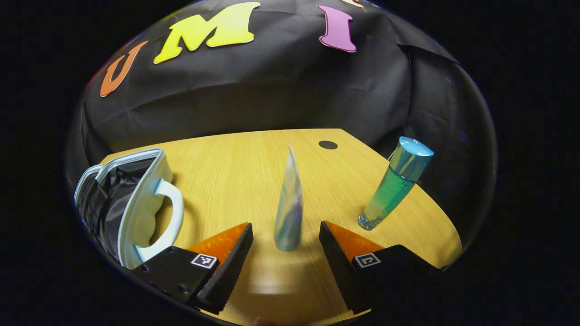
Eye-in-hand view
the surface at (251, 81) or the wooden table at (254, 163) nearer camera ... the wooden table at (254, 163)
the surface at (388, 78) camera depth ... 40.6 centimeters
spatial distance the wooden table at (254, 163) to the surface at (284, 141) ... 14.0 centimeters
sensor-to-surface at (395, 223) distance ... 16.8 centimeters
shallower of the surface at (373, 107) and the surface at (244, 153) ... the surface at (244, 153)
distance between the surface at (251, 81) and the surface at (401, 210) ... 51.3 centimeters
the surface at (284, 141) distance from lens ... 39.7 centimeters
